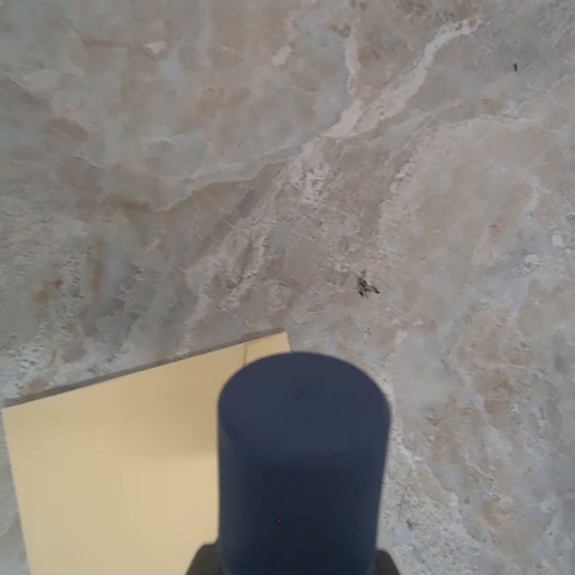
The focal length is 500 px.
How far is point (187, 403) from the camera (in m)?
0.197
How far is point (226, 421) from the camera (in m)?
0.070
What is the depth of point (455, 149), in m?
0.227
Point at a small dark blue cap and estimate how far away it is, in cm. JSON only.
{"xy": [300, 406], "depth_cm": 7.2}
